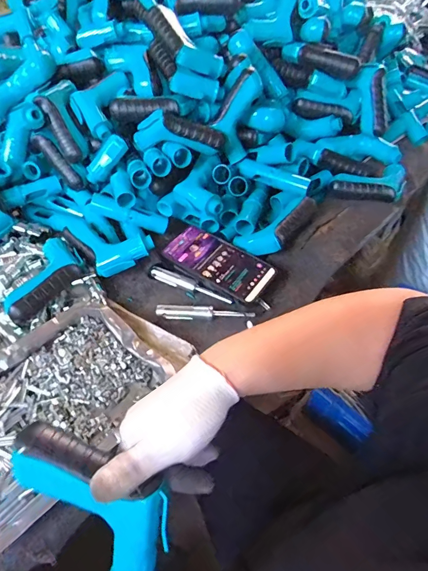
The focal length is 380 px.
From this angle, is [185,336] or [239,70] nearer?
[185,336]

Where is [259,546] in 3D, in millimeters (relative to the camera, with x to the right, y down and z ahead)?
(57, 326, 477)

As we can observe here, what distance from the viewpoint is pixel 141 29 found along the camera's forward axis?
2.350ft

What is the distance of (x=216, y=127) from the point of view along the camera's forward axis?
61.4cm

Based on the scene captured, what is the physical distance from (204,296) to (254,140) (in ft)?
0.990

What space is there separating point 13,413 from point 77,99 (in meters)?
0.473

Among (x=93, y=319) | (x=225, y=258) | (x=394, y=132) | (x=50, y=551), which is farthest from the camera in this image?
(x=394, y=132)

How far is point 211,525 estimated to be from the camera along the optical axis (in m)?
0.496

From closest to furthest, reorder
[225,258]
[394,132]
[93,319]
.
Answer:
1. [93,319]
2. [225,258]
3. [394,132]

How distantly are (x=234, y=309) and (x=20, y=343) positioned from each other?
0.271 meters

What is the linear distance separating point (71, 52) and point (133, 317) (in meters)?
0.518

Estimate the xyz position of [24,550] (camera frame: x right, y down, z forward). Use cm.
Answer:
(-17.1, 24.0, 34.5)

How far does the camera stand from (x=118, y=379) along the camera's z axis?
1.469 feet

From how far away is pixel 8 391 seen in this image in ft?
1.417

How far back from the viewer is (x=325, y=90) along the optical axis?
0.690 metres

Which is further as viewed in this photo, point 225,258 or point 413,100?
point 413,100

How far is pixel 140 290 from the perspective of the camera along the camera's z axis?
1.821 ft

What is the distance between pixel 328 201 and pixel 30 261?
0.483 m

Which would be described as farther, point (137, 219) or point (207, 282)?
point (137, 219)

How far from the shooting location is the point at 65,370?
17.54 inches

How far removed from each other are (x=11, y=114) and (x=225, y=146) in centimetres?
34.8

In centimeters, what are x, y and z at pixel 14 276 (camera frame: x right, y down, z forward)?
(-27.6, -1.2, 52.9)

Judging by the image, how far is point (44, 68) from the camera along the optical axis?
1.974 feet
